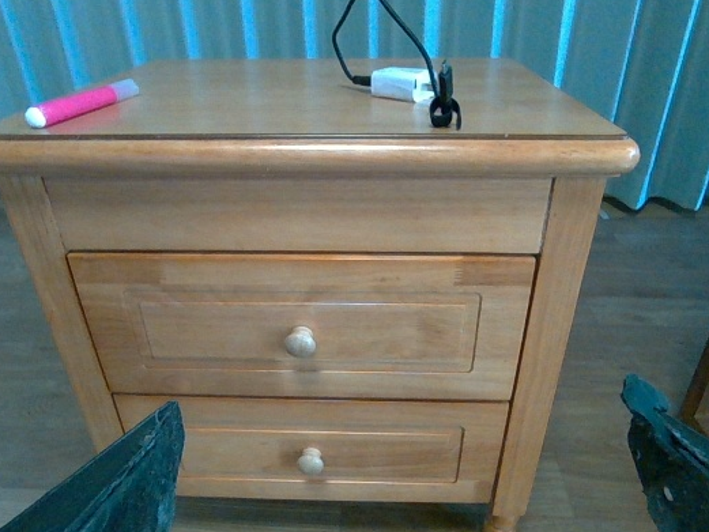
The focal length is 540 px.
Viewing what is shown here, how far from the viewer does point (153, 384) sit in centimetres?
49.9

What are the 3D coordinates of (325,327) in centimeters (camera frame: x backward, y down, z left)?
(-46.0, 5.3, 2.4)

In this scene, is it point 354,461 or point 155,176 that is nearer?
point 155,176

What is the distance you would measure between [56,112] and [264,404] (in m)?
0.302

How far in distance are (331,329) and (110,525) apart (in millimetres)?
388

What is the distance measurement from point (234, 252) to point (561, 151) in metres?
0.255

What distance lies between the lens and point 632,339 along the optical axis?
1.016m

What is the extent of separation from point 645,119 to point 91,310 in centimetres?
150.1

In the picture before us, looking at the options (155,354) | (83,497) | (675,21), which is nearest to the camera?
(83,497)

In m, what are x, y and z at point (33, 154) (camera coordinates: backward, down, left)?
(-0.391, -0.080, 0.232)

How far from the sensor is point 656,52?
139.1 centimetres

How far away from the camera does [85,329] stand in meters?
0.472

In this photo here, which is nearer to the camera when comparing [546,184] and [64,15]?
[546,184]

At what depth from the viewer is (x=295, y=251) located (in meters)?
0.430

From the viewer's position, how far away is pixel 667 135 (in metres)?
1.521

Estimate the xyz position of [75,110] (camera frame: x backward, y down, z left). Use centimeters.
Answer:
(-44.0, -12.5, 22.5)

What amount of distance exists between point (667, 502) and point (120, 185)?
408 mm

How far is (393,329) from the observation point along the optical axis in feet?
1.503

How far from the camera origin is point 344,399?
1.644 ft

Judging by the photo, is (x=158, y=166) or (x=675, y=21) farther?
(x=675, y=21)

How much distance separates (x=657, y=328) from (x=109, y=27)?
4.754ft

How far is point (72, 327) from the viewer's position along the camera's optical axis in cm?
47.2

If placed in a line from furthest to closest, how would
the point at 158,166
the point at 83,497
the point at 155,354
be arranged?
the point at 155,354 > the point at 158,166 > the point at 83,497
